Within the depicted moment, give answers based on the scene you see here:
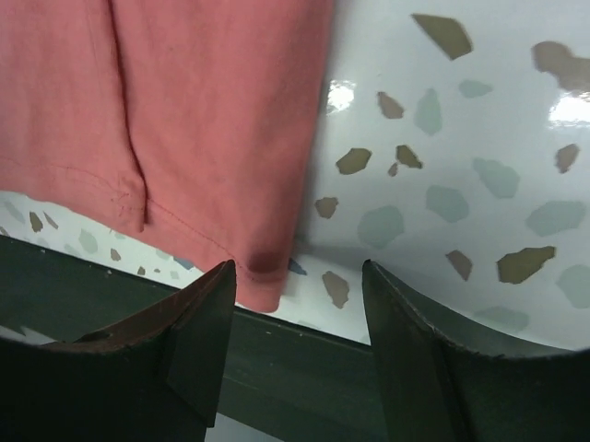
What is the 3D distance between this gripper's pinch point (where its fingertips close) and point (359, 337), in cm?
5.2

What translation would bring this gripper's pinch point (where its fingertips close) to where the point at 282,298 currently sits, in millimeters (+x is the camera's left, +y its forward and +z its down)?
(9, 33, 18)

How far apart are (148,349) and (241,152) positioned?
0.283 feet

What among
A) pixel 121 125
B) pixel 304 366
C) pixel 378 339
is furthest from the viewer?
pixel 304 366

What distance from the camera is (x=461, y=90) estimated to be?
104 mm

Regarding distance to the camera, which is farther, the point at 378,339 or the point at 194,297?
the point at 378,339

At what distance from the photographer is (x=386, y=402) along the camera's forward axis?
0.112m

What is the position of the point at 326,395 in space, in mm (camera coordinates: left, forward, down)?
(-14, 203, 95)

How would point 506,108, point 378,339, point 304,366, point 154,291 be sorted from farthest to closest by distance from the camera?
point 154,291
point 304,366
point 378,339
point 506,108

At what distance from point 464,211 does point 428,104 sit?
1.50 inches

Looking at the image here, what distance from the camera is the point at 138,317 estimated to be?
0.089 m

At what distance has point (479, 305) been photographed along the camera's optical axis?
0.138 m

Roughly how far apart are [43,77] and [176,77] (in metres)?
0.077

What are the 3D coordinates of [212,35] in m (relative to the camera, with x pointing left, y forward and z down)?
(0.031, 0.125, -0.066)

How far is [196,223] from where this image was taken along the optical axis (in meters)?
0.170

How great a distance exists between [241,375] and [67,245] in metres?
0.148

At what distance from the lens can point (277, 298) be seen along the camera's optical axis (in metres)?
0.169

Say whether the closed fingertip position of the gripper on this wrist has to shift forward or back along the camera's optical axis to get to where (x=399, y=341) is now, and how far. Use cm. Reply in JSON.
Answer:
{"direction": "back", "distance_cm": 5.4}

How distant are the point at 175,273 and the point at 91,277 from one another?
81 mm

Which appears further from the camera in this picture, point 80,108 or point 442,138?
point 80,108

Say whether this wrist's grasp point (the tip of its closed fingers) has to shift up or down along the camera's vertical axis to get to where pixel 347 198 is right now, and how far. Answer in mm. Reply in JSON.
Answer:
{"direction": "up", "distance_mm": 29}

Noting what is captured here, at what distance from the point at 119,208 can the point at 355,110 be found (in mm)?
130

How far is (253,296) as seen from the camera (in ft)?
0.553

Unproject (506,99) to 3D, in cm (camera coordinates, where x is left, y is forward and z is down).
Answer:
(-5.7, 10.0, -3.6)

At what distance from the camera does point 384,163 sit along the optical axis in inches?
4.91

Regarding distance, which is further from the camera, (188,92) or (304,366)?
(304,366)

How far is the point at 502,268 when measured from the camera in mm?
127
